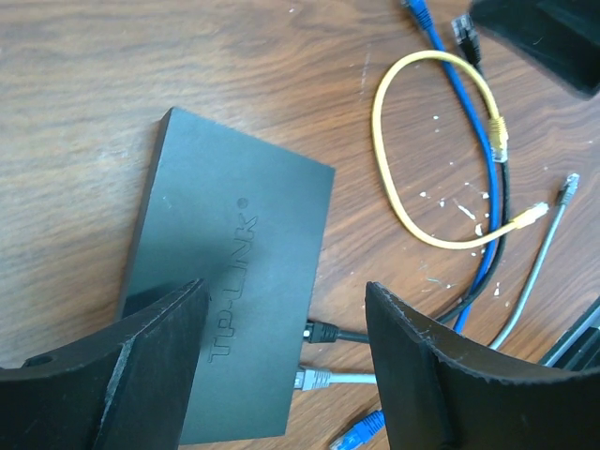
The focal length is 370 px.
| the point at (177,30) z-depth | 196 mm |
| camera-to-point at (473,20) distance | 202 mm |
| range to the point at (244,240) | 192 mm |
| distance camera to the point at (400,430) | 97 mm |
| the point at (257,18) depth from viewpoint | 220 mm |
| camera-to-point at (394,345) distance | 103 mm |
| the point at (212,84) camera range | 206 mm |
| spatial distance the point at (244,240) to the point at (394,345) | 109 mm |
